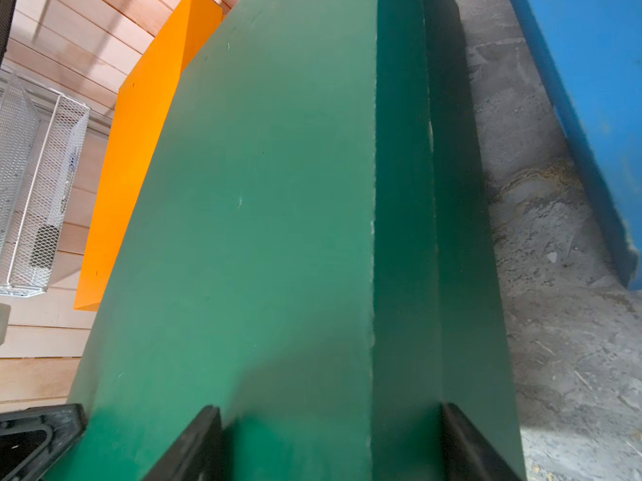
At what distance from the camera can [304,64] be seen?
141mm

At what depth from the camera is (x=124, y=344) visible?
0.576 feet

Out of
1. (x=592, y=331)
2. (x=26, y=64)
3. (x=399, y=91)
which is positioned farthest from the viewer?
(x=26, y=64)

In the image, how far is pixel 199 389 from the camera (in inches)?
4.25

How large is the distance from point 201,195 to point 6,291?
541 mm

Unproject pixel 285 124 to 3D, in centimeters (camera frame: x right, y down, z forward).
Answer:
(-1.5, -4.4, 13.3)

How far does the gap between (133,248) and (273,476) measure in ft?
0.66

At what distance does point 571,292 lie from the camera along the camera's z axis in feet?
0.59

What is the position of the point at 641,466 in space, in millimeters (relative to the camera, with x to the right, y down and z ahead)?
(153, 100, 149)

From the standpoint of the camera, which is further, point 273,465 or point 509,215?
point 509,215

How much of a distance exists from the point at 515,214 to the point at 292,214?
0.17 meters

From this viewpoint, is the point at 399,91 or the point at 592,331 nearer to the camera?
the point at 399,91

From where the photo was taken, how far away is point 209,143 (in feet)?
0.64

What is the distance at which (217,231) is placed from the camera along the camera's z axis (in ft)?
0.48

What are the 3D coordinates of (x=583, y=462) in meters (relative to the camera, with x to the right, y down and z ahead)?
(0.136, 0.107, 0.162)

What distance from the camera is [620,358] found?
161 mm

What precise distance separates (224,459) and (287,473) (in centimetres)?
2.2

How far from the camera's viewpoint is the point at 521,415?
0.18 meters

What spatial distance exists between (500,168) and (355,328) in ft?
0.65

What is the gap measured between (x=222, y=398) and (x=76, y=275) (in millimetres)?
656

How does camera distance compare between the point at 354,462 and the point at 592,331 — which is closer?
the point at 354,462

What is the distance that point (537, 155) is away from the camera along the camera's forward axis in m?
0.21

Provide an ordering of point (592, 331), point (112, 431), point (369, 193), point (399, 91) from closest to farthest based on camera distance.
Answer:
point (369, 193)
point (399, 91)
point (112, 431)
point (592, 331)
